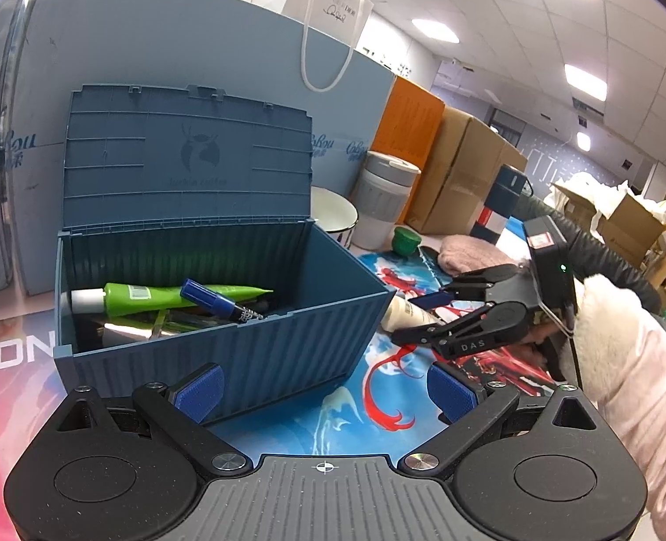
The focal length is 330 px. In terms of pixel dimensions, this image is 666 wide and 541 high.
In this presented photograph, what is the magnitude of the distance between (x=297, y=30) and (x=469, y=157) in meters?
0.475

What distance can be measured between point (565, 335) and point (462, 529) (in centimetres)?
30.4

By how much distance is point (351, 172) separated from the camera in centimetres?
47.6

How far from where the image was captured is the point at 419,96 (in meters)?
0.526

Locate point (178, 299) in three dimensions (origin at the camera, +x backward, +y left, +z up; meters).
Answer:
(-0.210, 0.107, -0.019)

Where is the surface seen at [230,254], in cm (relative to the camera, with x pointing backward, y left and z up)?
(-25.4, 8.2, 1.3)

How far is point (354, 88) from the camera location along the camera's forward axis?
377 millimetres

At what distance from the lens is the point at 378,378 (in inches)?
11.05

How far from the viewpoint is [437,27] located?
3531mm

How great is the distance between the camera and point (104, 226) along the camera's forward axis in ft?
0.573

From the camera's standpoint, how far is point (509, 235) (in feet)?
3.557

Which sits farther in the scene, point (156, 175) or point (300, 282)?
point (300, 282)

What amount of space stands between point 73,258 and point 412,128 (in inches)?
22.36

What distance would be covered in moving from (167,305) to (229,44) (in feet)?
0.745

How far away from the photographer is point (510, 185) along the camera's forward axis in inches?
23.26

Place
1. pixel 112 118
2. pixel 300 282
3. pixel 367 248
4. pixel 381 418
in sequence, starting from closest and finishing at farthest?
pixel 112 118, pixel 381 418, pixel 300 282, pixel 367 248

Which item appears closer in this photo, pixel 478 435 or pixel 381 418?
pixel 478 435

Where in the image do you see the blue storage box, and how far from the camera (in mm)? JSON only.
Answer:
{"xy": [220, 334], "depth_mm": 147}
